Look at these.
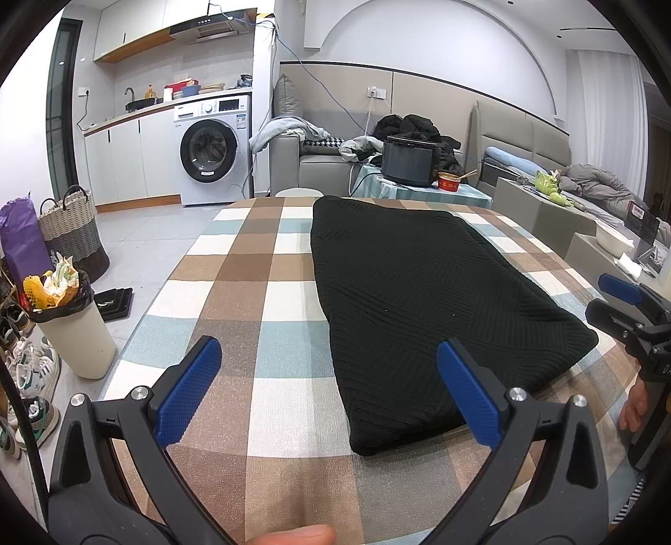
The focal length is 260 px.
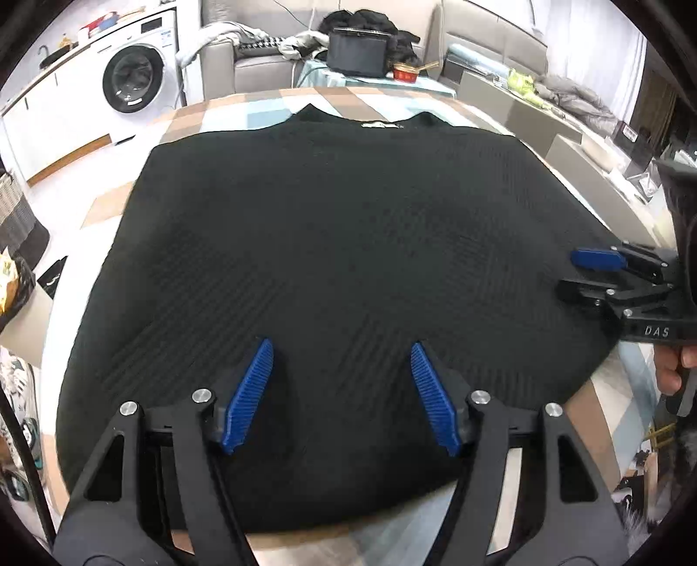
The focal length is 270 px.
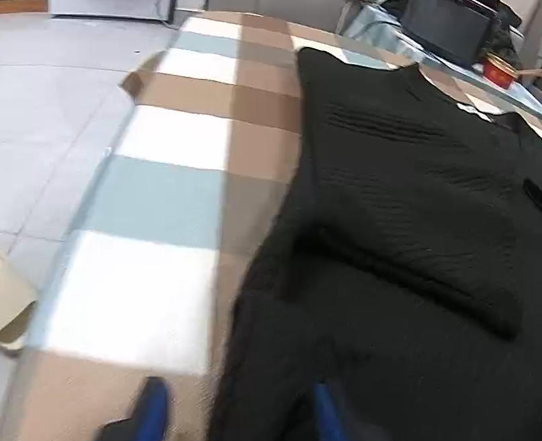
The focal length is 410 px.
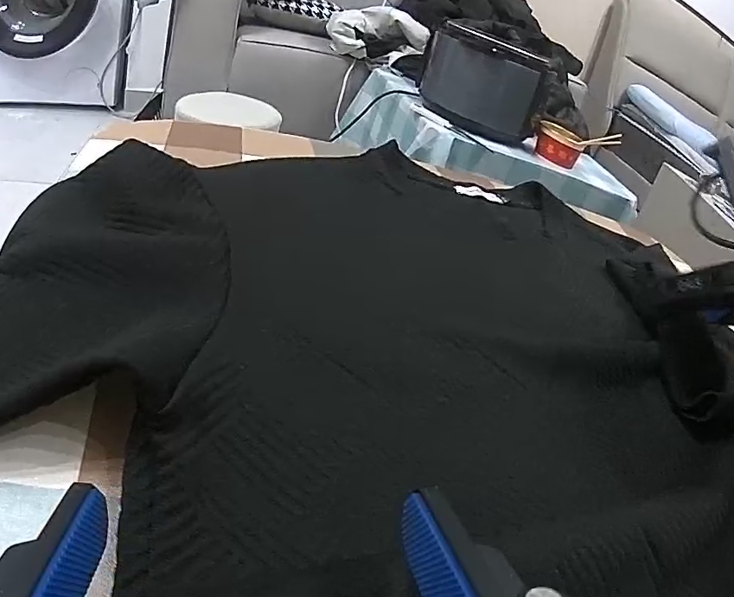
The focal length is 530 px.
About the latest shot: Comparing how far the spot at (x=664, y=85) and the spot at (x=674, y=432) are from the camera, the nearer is the spot at (x=674, y=432).
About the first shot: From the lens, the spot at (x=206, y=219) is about 199cm away.
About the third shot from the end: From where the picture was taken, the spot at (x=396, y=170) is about 23cm away.
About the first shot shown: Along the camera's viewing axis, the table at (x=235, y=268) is 35cm out.
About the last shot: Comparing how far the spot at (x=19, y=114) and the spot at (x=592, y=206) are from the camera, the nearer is the spot at (x=592, y=206).
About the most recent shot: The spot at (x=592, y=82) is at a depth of 302cm.
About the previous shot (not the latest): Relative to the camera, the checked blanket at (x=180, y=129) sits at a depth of 31cm.
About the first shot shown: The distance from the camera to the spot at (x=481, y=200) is 121cm.
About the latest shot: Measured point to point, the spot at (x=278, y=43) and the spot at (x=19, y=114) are 112cm apart.
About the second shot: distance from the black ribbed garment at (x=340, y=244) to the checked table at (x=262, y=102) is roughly 37cm
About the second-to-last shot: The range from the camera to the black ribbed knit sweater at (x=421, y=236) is 24cm.
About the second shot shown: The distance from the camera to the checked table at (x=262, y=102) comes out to 38cm.
